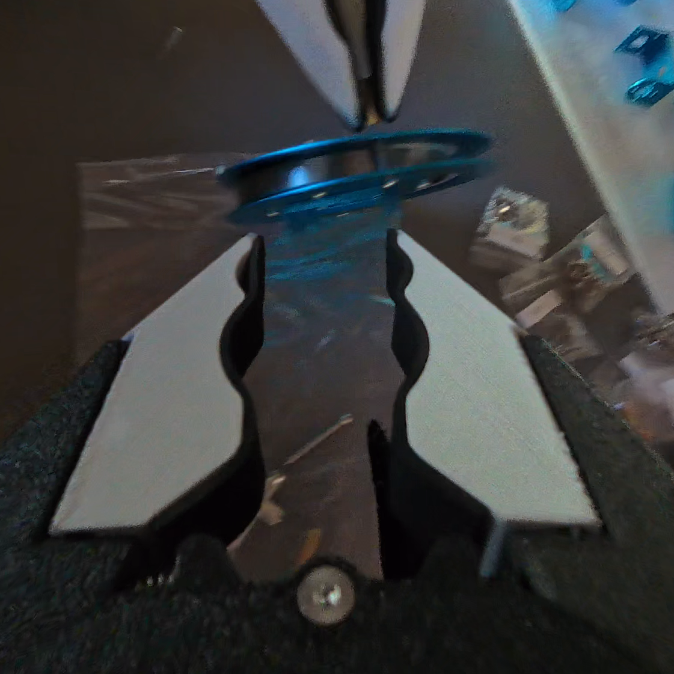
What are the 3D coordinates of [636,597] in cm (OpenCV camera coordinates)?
(3.4, 2.9, 5.9)

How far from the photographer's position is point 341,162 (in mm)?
152

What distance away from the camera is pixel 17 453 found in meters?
0.073

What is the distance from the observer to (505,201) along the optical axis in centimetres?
29.4

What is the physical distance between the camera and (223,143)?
0.273 meters

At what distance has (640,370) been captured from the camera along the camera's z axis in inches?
11.38

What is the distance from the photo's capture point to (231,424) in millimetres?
77

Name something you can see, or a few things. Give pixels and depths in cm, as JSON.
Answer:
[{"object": "brass post", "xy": [371, 120], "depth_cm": 16.3}, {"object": "discs", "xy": [354, 177], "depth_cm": 14.7}]

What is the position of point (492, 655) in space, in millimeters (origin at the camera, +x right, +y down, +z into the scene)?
(15, 30, 51)

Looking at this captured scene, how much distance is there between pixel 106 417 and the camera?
78 mm

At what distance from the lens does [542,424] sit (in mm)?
78
